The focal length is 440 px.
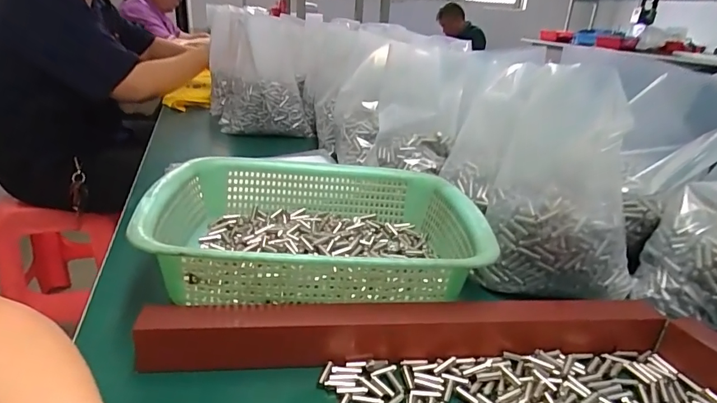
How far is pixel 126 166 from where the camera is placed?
51.80 inches

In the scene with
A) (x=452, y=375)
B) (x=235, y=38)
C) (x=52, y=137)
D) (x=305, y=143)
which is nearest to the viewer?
(x=452, y=375)

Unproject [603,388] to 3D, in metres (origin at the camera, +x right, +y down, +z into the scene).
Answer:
(0.177, 0.135, 0.319)

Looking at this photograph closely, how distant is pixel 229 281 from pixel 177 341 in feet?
0.181

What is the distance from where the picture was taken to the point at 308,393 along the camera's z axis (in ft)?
0.992

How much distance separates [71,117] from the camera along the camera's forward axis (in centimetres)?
122.9

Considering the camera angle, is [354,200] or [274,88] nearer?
[354,200]

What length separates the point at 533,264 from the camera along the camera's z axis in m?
0.400

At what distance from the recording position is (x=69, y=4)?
3.165ft

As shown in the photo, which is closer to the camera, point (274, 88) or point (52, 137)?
point (274, 88)

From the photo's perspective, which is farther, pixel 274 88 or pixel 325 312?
pixel 274 88

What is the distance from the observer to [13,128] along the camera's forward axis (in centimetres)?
124.0

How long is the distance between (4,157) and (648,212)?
1.557m

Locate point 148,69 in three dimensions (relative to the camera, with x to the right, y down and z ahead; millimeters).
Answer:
(-542, -340, 1139)

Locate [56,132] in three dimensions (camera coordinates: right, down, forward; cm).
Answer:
(-85.7, -19.6, 125.5)

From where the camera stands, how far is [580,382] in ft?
1.064

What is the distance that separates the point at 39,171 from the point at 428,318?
1402 mm

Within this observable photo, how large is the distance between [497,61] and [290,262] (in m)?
0.399

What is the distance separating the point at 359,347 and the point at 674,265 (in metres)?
0.292

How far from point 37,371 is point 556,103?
1.364 ft

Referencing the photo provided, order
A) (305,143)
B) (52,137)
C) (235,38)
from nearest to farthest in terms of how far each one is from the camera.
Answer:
1. (235,38)
2. (305,143)
3. (52,137)

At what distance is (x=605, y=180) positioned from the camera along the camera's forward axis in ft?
1.353

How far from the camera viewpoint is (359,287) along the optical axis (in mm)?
345
